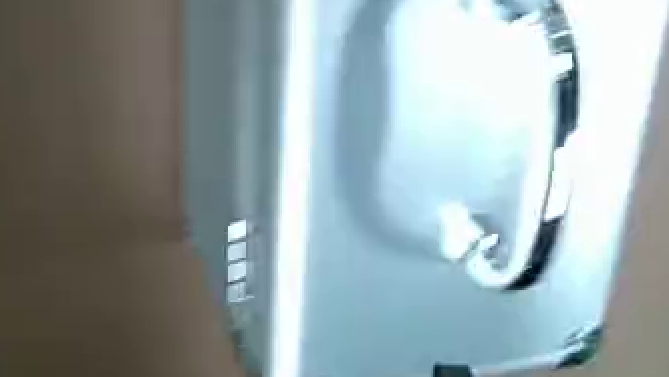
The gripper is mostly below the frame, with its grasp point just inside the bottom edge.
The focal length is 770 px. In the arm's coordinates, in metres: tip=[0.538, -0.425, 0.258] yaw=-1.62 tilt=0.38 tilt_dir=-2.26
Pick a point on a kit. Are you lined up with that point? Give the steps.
Kit: pixel (445, 56)
Going straight down, the gripper lands at: (84, 62)
Error right in the picture ≈ 0.110 m
Error up in the picture ≈ 0.031 m
Picture right, in the arm's axes = (cos(yaw), sin(yaw)) = (cos(-1.62), sin(-1.62)) = (-0.049, -0.999)
Picture up, in the arm's axes = (-sin(yaw), cos(yaw)) = (0.999, -0.049)
Move = error right × picture right + error up × picture up = 0.110 × (-0.049, -0.999) + 0.031 × (0.999, -0.049) = (0.026, -0.111) m
New position = tip + move = (0.538, -0.425) + (0.026, -0.111) = (0.564, -0.536) m
Length of the move = √(0.026² + (-0.111)²) = 0.114 m
Lined up (within 0.02 m)? 0.114 ≥ 0.02, so no
